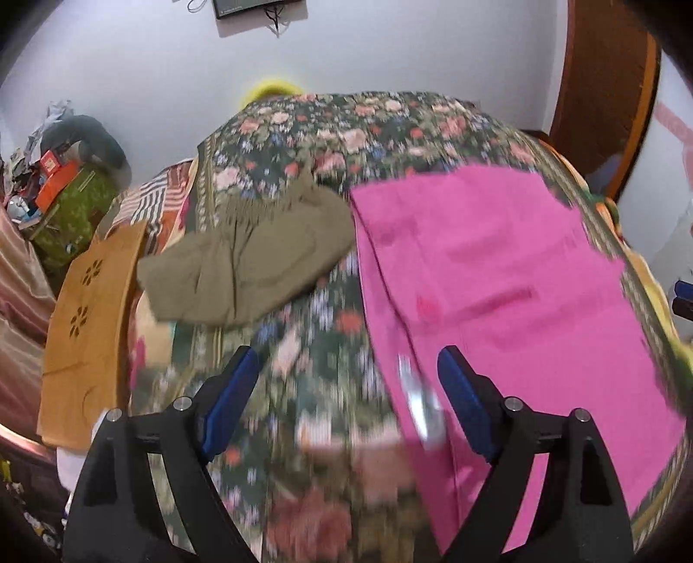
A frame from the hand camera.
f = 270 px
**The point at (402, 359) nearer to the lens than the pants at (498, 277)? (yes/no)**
yes

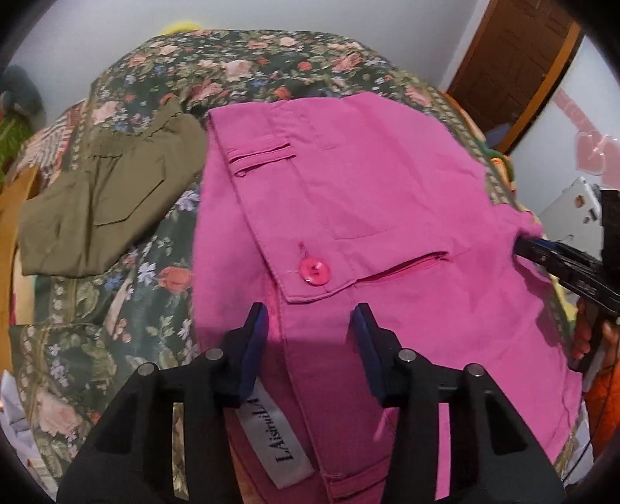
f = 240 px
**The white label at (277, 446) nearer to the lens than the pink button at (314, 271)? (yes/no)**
yes

